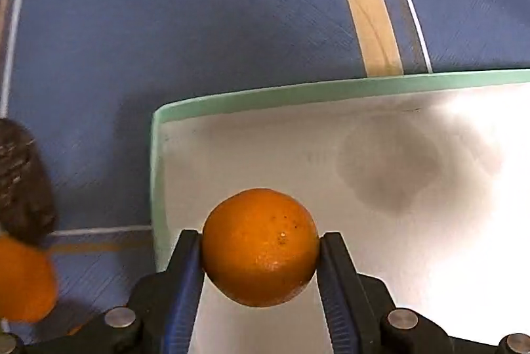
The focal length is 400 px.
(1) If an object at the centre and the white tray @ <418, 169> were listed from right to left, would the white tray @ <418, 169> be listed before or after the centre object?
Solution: before
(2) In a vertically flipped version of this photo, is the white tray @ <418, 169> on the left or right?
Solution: right
